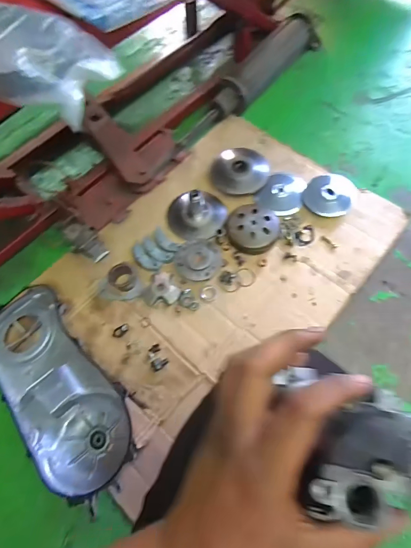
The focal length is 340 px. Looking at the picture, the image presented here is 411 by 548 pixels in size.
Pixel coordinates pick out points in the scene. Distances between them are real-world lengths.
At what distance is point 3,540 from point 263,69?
137.8 centimetres

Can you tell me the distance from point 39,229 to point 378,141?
982 millimetres

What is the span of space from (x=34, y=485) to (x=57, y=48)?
2.462ft

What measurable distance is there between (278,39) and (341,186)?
56.6 cm

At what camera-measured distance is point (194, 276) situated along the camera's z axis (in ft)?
2.563

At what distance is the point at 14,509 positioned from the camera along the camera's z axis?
0.655 metres

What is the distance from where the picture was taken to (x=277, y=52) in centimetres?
109.9

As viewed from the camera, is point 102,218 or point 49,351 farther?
point 102,218

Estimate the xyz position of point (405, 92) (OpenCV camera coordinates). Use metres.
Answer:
(0.643, -0.583, 1.079)

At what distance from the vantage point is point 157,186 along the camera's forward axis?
893mm

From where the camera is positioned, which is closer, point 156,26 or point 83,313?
point 83,313

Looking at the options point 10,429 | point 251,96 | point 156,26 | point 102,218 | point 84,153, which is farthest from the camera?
point 156,26

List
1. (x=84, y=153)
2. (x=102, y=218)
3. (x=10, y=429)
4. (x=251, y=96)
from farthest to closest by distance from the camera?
1. (x=84, y=153)
2. (x=251, y=96)
3. (x=102, y=218)
4. (x=10, y=429)

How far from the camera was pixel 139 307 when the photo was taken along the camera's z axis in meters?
0.779

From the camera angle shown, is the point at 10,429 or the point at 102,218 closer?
the point at 10,429

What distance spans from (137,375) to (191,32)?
117.0 cm

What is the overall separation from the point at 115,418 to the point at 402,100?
1.220 m

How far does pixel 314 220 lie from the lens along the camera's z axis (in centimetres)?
88.5

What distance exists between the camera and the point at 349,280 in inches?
31.16

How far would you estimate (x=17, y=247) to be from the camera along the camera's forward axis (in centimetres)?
87.7

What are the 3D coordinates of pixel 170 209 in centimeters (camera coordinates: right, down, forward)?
(-9.3, -17.2, 89.2)

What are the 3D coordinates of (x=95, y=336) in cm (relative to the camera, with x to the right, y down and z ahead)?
(-24.6, 14.1, 75.6)

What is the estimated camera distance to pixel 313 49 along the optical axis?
118.2cm
